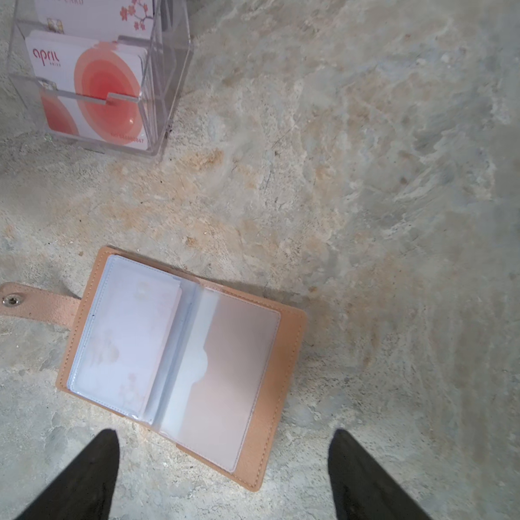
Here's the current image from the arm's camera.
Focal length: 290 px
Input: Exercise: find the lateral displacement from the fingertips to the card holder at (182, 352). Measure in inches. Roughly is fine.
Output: Just about 1 in to the left.
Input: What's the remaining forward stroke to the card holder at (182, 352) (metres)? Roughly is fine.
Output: About 0.10 m.
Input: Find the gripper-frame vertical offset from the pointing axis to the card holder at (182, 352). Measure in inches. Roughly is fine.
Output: Go 2 in down.
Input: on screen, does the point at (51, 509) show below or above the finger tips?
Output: The point at (51, 509) appears below the finger tips in the picture.
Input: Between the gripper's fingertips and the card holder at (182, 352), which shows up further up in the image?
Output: The card holder at (182, 352) is further up in the image.
